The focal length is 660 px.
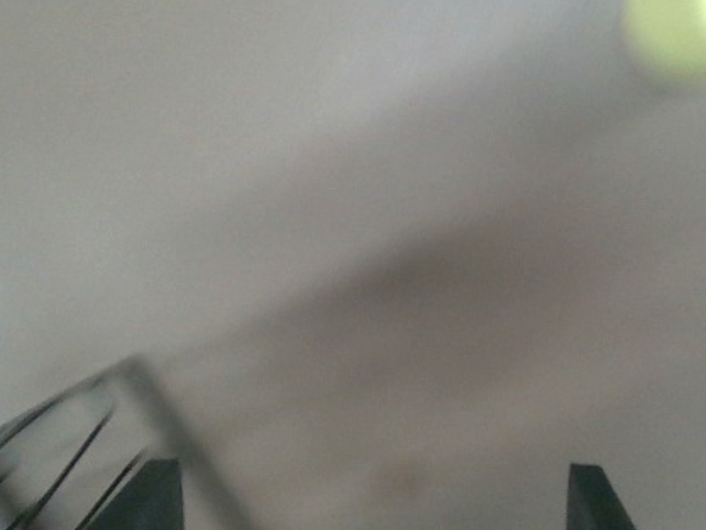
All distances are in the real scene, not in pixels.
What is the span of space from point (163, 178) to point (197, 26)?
0.08m

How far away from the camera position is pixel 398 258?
362 millimetres

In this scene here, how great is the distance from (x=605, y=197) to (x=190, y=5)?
239 millimetres

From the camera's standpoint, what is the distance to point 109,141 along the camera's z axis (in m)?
0.37

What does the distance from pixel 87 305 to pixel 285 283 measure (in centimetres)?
11.9

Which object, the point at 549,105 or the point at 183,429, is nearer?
the point at 549,105

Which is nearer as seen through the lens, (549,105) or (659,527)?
(549,105)

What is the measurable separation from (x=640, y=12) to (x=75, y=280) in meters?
0.34

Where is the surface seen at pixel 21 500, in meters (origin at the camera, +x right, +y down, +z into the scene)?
(-0.208, 0.148, 0.442)

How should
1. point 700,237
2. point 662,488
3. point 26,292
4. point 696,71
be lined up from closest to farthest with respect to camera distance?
point 696,71
point 700,237
point 662,488
point 26,292

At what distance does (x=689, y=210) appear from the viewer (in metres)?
0.33

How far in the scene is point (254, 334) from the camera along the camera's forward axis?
38.8cm

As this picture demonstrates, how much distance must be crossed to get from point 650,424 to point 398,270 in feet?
0.56

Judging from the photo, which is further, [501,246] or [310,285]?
[310,285]

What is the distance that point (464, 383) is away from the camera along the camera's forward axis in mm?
375

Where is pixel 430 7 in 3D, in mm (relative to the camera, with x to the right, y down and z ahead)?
(39, -130, 324)

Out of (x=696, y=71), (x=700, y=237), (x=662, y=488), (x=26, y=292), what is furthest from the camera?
(x=26, y=292)

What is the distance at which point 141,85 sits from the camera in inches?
14.15

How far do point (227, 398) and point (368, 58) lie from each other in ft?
0.70

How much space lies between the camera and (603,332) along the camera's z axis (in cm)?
35.4

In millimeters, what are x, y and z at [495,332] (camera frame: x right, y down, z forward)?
(80, 38, 364)

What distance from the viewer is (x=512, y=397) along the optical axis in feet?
1.22

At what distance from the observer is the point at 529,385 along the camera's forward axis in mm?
369
